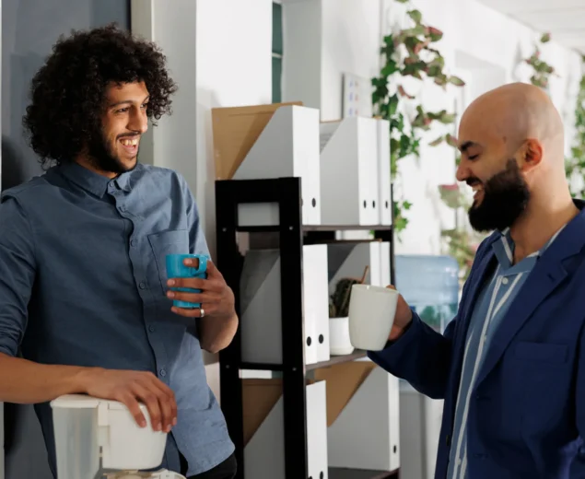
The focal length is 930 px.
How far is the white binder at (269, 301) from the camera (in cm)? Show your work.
Endpoints: (305, 245), (305, 364)
True size ~ 32.7 cm
Size in the image = 364 - 245 = 119 px
Distance from the camera = focal length * true size / size in the image = 930 * 32.7 / 119 = 255.6 cm
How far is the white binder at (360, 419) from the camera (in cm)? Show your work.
Endpoints: (375, 366), (375, 470)
True size ~ 33.8 cm
Size in the image = 470 - 366 = 104 px
Distance from the camera = focal length * true size / size in the image = 930 * 33.8 / 104 = 302.2 cm
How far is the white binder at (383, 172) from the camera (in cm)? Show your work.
Endpoints: (382, 119), (385, 225)
True size ~ 33.9 cm
Size in the image = sqrt((385 - 382)**2 + (225 - 119)**2) = 106 px
Distance from the camera = focal length * true size / size in the image = 930 * 33.9 / 106 = 297.4 cm
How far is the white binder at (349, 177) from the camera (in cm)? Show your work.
Endpoints: (348, 118), (350, 225)
True size ~ 33.0 cm
Size in the image = sqrt((350 - 348)**2 + (225 - 118)**2) = 107 px
Distance from the camera = focal length * true size / size in the image = 930 * 33.0 / 107 = 286.8 cm
